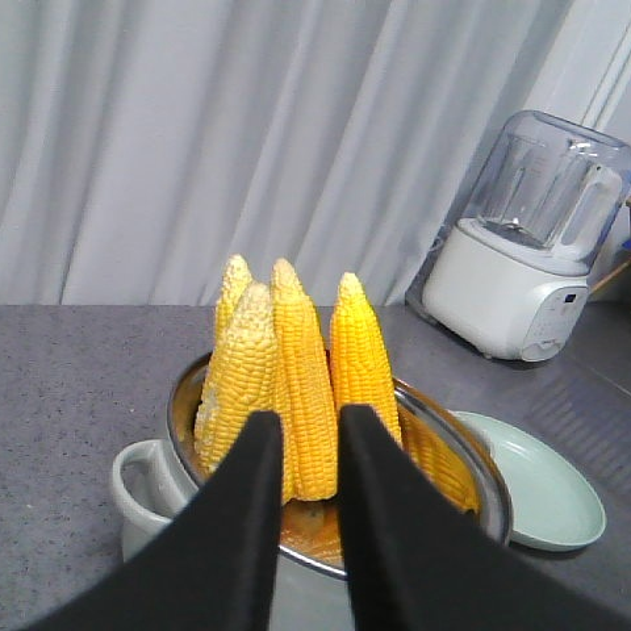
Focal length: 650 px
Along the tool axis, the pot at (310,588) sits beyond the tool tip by 0.157 m.
